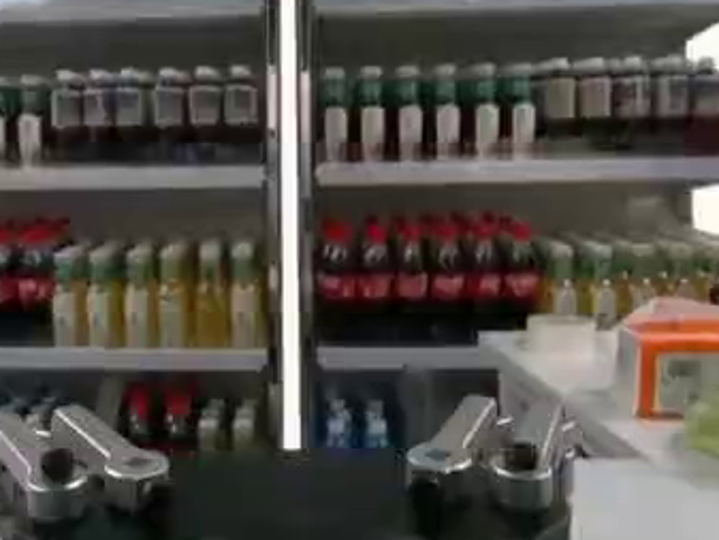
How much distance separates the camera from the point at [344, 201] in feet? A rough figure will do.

It's about 5 ft away.

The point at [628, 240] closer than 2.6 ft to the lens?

No

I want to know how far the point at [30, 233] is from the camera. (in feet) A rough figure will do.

I'd estimate 5 ft.

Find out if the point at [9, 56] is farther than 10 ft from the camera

No

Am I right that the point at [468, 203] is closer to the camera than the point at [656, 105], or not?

No

